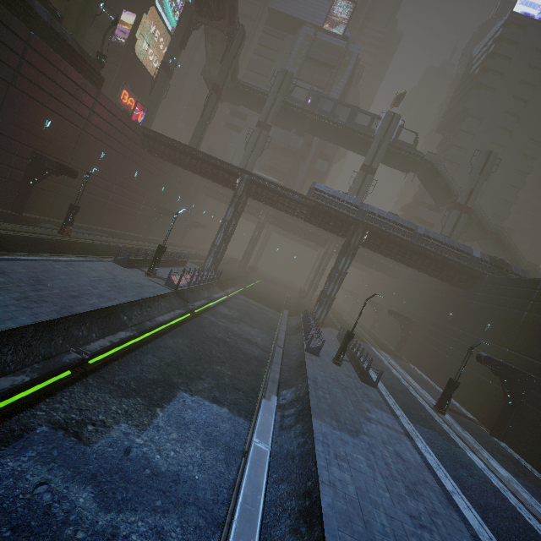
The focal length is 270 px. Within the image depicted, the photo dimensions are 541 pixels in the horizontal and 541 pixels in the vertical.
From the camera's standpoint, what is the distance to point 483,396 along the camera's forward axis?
70.2ft

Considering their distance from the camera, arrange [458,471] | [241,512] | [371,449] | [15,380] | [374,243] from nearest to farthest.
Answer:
[241,512] → [15,380] → [371,449] → [458,471] → [374,243]

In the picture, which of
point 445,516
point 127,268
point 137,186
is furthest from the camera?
point 137,186

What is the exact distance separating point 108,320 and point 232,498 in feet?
29.5

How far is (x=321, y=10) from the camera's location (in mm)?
54406

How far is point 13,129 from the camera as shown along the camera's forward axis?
61.3 ft

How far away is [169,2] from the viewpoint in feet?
127

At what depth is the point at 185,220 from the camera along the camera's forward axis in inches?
1954

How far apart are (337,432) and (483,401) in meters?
18.3

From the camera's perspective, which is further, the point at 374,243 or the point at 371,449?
the point at 374,243

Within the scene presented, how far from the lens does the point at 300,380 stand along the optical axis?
48.1ft

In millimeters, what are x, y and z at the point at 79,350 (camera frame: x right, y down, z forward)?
(-6397, 2681, 9078)

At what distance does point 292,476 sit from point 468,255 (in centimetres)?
2824

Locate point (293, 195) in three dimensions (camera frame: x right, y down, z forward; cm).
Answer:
(256, -825, 2981)

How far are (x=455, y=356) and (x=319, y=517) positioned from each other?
2569 cm

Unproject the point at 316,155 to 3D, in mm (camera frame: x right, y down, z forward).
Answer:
(9490, -23768, 55719)

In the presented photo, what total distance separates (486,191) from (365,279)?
96.1ft

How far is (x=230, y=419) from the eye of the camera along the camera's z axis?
10.2 meters

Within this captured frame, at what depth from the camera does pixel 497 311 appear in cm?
2350

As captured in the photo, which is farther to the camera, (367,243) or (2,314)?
(367,243)

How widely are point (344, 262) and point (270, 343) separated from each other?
603 inches

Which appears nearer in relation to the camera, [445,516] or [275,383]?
[445,516]

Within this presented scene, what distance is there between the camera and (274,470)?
8539 millimetres
